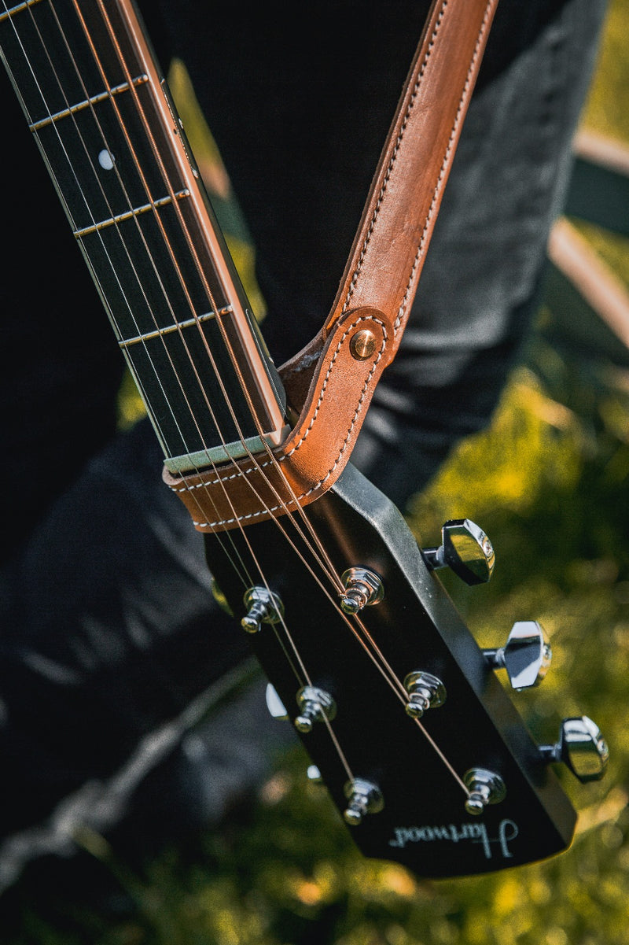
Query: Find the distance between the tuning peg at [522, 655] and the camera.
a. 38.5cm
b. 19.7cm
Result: a. 38.5cm
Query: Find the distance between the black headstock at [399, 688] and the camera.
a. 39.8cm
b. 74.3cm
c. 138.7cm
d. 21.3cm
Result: a. 39.8cm
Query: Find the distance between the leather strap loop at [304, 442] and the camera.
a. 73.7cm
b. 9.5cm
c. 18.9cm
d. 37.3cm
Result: d. 37.3cm
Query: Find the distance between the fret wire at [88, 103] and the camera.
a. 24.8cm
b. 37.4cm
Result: b. 37.4cm
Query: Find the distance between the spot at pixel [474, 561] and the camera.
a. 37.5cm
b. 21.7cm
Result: a. 37.5cm
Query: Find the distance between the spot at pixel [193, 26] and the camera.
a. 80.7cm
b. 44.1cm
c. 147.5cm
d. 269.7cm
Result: b. 44.1cm
